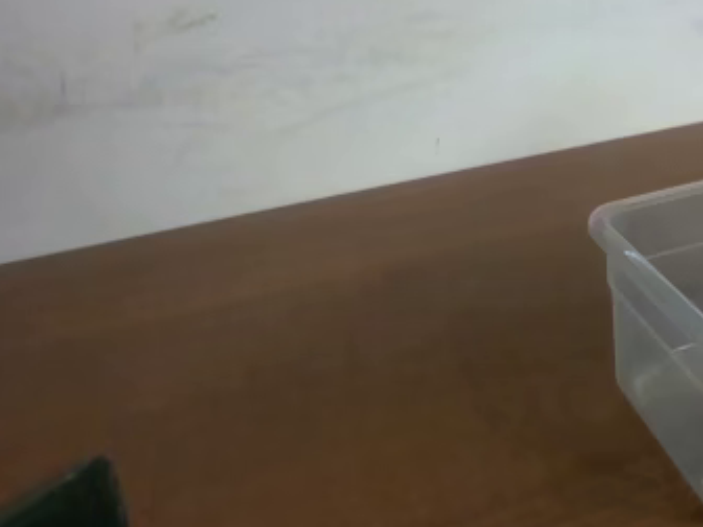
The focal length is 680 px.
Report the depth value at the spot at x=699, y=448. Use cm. 26.4 cm or so.
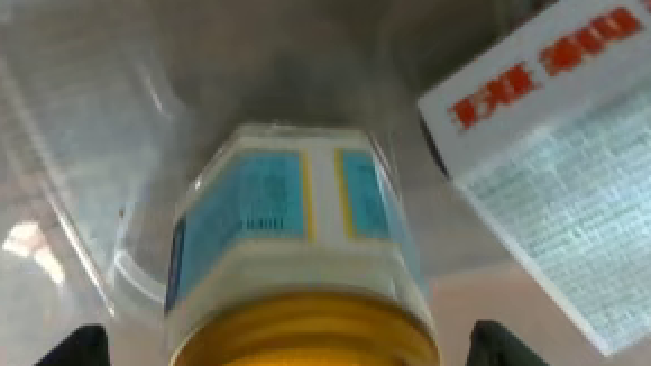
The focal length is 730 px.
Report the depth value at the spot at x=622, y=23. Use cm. 10.5 cm or so.
